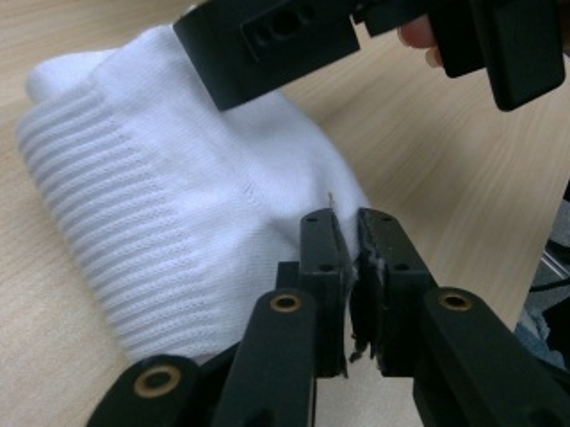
<question>Give me the range from the camera to the sock at (170, 232). (in cm)</question>
<answer>9.1 cm.</answer>
<question>Let me know whether the surface at (428, 132) is farther from the camera than 47 cm.</question>
<answer>No.</answer>
<question>Please tell me the depth of the surface at (29, 372) as seen from the camera. (in cm)</question>
<answer>10.6 cm.</answer>
<question>What is the depth value of the surface at (239, 100)? (in cm)</question>
<answer>9.8 cm.</answer>
<question>The surface at (428, 132) and the sock at (170, 232): distance? (in cm)</question>
<answer>16.3 cm.</answer>
<question>the camera and the surface at (57, 203) more than 6 cm apart?</question>
<answer>Yes.</answer>
